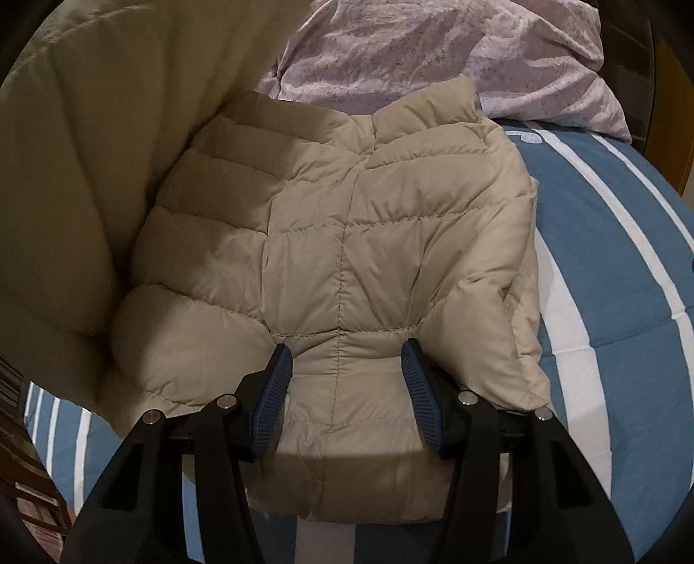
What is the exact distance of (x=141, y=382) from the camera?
9.5cm

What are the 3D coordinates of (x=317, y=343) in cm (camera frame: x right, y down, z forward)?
(-1.5, 3.1, 13.1)

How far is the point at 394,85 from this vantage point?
0.268 meters

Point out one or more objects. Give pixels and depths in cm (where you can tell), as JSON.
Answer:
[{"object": "beige puffer jacket", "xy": [347, 243], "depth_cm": 13.3}, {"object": "lilac duvet", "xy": [433, 44]}, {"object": "striped bed", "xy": [607, 260]}]

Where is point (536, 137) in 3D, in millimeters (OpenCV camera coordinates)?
(236, -179, 232)

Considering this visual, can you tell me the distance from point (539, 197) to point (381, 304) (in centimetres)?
17.2

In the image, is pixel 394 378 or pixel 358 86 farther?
pixel 358 86

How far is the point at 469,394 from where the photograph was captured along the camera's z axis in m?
0.075

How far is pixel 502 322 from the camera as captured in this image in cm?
7.9

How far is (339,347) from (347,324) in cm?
1.2

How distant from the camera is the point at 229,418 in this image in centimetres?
6.8

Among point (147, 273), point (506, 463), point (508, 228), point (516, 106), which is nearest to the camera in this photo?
point (506, 463)

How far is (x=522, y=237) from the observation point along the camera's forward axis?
94 millimetres

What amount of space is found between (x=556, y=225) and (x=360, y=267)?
155 millimetres

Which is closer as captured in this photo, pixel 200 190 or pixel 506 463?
pixel 506 463

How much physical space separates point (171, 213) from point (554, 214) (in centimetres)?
26.8

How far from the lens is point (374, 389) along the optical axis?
4.41 inches

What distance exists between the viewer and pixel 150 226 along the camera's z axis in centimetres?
12.2
